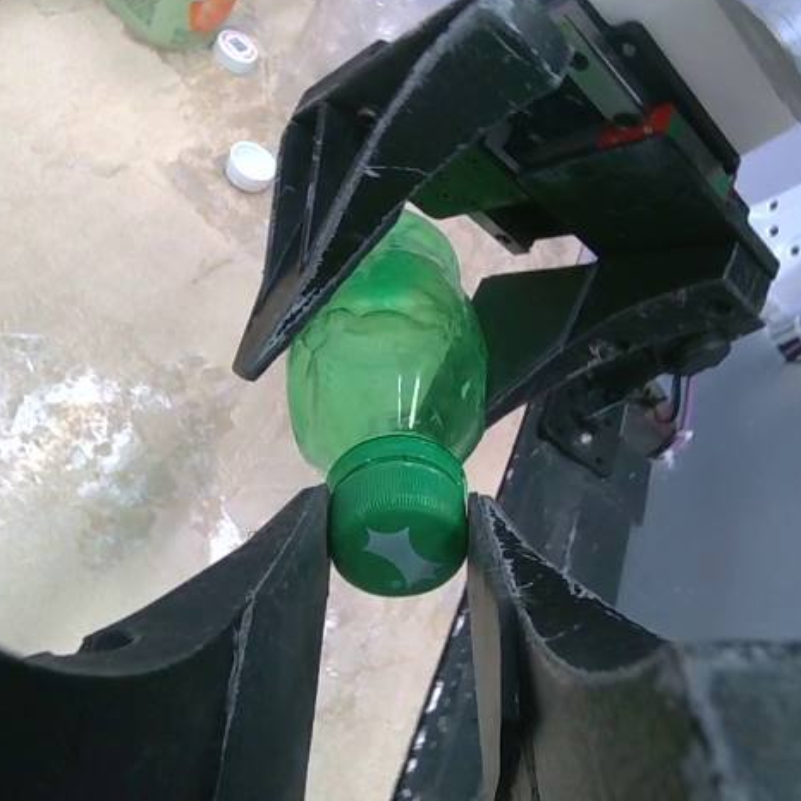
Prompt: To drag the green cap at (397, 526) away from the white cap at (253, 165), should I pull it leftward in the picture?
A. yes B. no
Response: B. no

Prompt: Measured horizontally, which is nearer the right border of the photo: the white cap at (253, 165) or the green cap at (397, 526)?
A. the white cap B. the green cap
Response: B. the green cap

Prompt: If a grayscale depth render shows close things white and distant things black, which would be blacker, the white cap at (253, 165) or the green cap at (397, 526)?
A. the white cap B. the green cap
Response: A. the white cap

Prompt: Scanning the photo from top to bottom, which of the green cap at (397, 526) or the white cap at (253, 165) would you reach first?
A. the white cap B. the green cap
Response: A. the white cap

